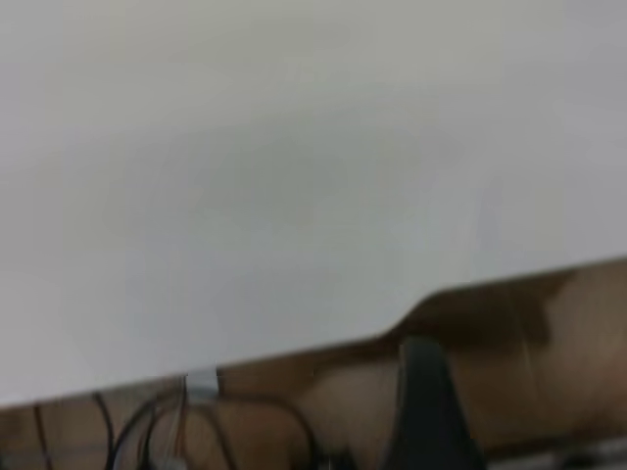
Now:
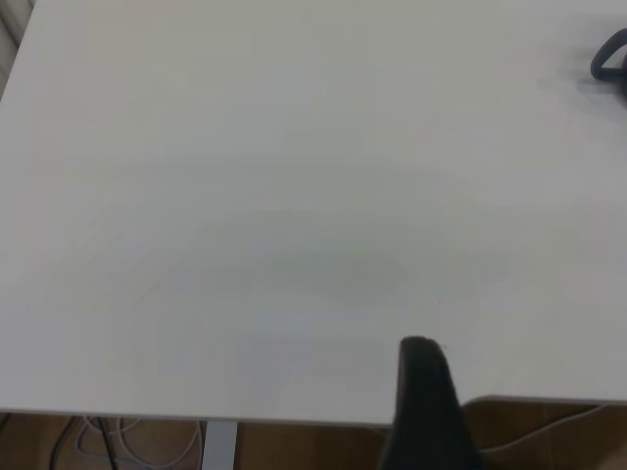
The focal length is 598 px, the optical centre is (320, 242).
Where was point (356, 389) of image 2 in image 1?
[308, 308]
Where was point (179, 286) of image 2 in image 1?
[98, 241]
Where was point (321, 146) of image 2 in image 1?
[218, 48]
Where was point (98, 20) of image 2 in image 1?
out of view
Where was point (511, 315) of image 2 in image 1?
[452, 198]
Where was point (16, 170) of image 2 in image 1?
out of view
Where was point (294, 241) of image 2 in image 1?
[212, 165]
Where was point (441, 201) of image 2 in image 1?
[361, 87]
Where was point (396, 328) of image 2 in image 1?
[338, 237]
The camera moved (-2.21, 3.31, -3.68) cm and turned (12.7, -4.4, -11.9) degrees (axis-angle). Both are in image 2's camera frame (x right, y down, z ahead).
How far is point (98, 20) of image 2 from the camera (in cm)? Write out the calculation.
In image 1: out of view, so can't triangulate
Depth ≈ 62.5 cm
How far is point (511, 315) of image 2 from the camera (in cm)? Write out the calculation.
In image 1: (452, 198)
Lens distortion: small
Corrected for the turn = (452, 198) rotated by (-12.7, 4.4, 11.9) degrees = (496, 365)
Disparity in y = 365 - 315 = 50 px
Pixels from centre = 365 - 242 = 123 px
Depth = (focal length · move down - pixels from centre · move ahead) / disparity = (598 · 3.31 - 123 · (-3.68)) / 50 = (1979.38 - (-452.64)) / 50 = 2432.02 / 50 = 48.6 cm
